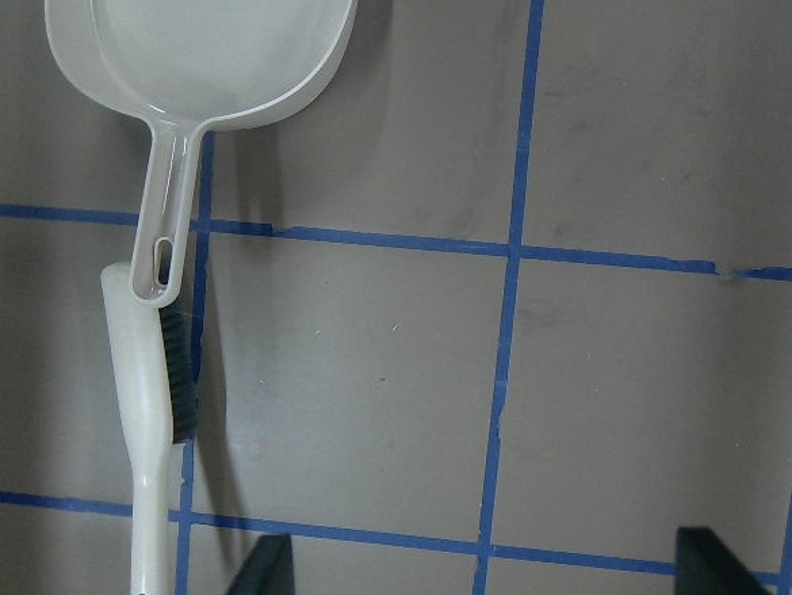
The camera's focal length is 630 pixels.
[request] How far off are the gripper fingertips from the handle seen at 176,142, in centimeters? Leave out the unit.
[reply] 36.8
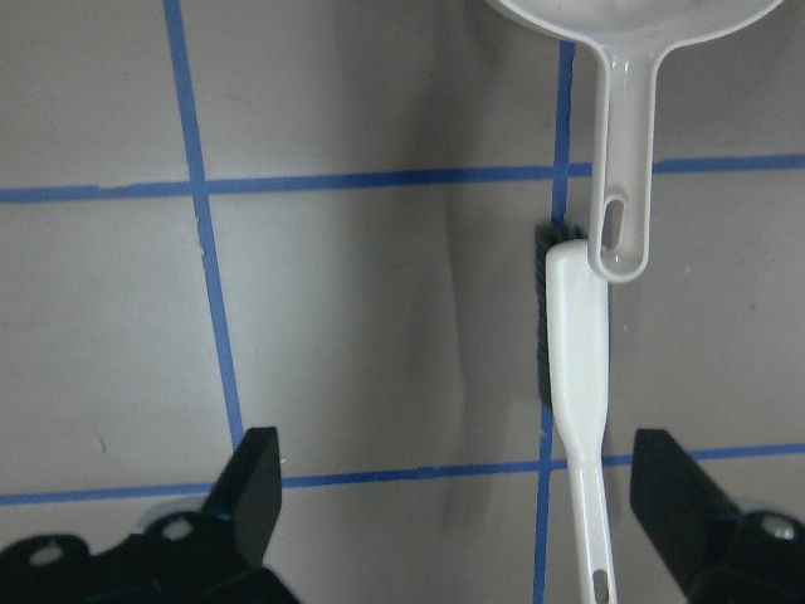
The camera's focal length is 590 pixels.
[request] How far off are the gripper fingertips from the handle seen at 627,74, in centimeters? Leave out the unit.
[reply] 24.7
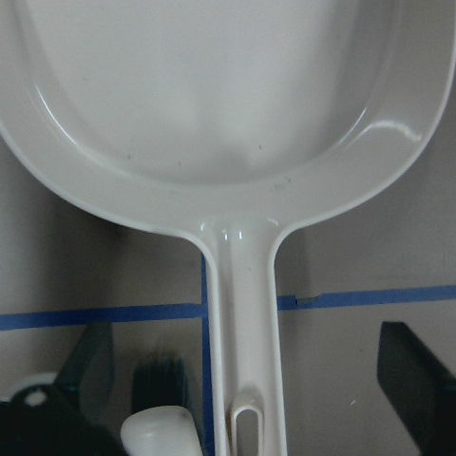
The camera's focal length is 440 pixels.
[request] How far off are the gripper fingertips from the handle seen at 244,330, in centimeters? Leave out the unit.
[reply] 4.0
